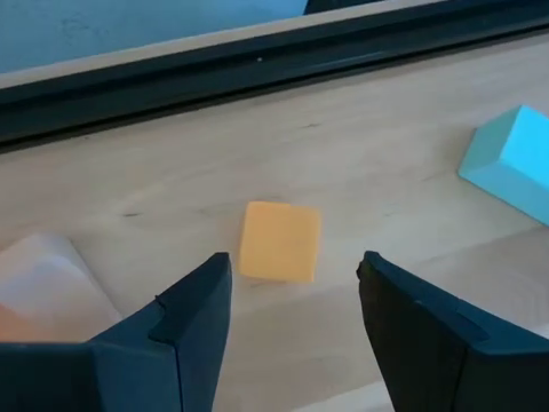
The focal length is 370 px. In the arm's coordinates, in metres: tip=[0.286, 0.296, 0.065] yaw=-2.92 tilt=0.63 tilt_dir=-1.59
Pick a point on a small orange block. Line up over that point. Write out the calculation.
Small orange block: pixel (278, 239)
Going straight down, the gripper lands at: (267, 283)
Offset right in the picture ≈ 0.005 m
Offset up in the picture ≈ 0.016 m
Picture right, in the arm's axes = (cos(yaw), sin(yaw)) = (cos(-2.92), sin(-2.92)) = (-0.976, -0.220)
Picture up, in the arm's axes = (-sin(yaw), cos(yaw)) = (0.220, -0.976)
Move = offset right × picture right + offset up × picture up = 0.005 × (-0.976, -0.220) + 0.016 × (0.220, -0.976) = (-0.001, -0.017) m
New position = tip + move = (0.286, 0.296) + (-0.001, -0.017) = (0.285, 0.279) m
Length of the move = √((-0.001)² + (-0.017)²) = 0.017 m
Lined up before moving (within 0.02 m)? 0.017 < 0.02, so yes
